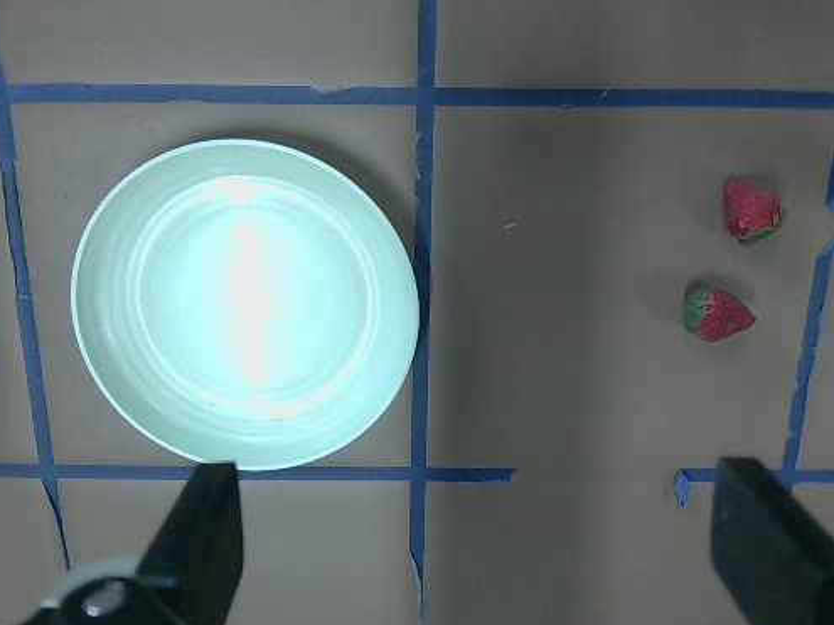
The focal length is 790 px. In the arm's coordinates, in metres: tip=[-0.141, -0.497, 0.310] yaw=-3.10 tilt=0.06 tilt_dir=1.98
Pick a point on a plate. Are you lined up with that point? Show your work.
Plate: at (245, 302)
Going straight down, the gripper lands at: (438, 219)
Gap right in the image ≈ -0.115 m
Gap up in the image ≈ -0.046 m
Image right, in the arm's axes = (cos(yaw), sin(yaw)) = (cos(-3.10), sin(-3.10)) = (-0.999, -0.042)
Image up, in the arm's axes = (-sin(yaw), cos(yaw)) = (0.042, -0.999)
Move = gap right × image right + gap up × image up = -0.115 × (-0.999, -0.042) + (-0.046) × (0.042, -0.999) = (0.113, 0.051) m
New position = tip + move = (-0.141, -0.497) + (0.113, 0.051) = (-0.028, -0.446) m
Length of the move = √(0.113² + 0.051²) = 0.124 m
Lined up (within 0.02 m)? 0.124 ≥ 0.02, so no
